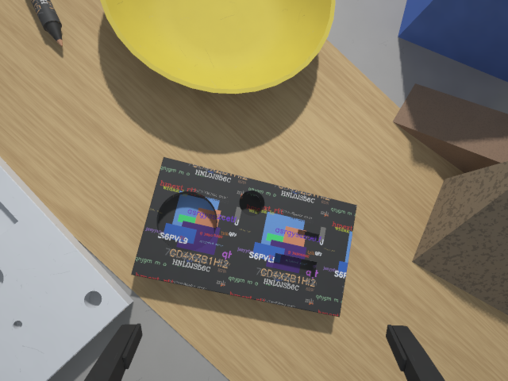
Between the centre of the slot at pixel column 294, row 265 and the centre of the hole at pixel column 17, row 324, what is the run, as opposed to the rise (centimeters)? 16.4
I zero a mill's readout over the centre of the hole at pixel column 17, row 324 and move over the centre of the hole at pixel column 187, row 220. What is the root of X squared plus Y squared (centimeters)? 10.8
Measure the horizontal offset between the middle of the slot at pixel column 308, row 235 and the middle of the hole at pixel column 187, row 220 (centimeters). 8.0
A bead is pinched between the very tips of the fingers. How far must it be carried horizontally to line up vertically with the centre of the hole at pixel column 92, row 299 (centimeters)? 8.7
